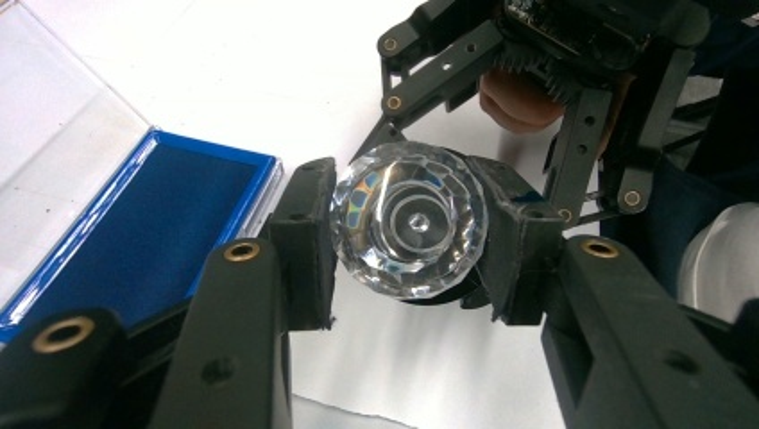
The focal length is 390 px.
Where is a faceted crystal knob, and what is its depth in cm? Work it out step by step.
Location: (407, 210)
Opposite edges: (409, 142), (409, 297)
Apparent size = 297 - 142 = 155 px
True size ~ 3.7 cm
Depth = focal length * true size / apparent size = 390 * 3.7 / 155 = 9.3 cm
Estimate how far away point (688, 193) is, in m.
0.290
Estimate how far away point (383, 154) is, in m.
0.092
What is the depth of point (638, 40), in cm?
12.6
